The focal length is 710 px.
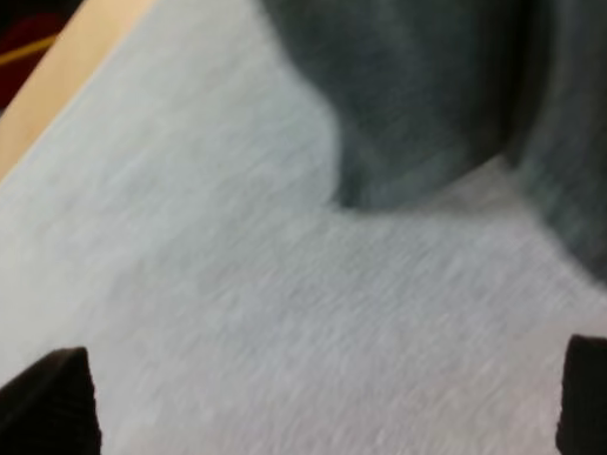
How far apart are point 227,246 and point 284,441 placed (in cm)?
9.9

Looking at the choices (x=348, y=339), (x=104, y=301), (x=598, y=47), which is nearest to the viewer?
(x=598, y=47)

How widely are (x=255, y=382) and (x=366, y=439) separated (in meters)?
0.074

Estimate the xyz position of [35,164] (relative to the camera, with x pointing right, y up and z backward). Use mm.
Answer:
(-201, 48, -537)

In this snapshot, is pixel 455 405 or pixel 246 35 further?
pixel 246 35

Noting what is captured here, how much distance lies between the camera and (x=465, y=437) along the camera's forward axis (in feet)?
0.838

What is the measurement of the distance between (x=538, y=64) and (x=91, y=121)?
0.324 metres

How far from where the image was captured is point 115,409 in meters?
0.454

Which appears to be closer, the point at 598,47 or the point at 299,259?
the point at 598,47

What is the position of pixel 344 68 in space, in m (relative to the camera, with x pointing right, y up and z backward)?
(0.015, 0.058, -0.262)

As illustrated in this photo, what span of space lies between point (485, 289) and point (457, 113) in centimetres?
6.2

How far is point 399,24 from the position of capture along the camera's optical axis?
0.787ft

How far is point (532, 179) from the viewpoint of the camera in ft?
0.736

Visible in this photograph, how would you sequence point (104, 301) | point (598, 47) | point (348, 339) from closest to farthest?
point (598, 47) < point (348, 339) < point (104, 301)

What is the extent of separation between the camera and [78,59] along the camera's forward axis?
1.571 ft

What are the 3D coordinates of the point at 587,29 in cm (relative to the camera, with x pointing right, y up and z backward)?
(8.2, 5.7, -20.9)

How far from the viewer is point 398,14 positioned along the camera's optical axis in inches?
9.43

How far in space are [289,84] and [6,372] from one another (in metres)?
0.405

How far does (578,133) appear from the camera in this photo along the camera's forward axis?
0.213 m

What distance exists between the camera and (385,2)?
9.58 inches

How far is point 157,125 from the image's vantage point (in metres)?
0.409

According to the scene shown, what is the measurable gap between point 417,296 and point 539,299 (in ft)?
0.164

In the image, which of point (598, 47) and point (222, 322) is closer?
point (598, 47)
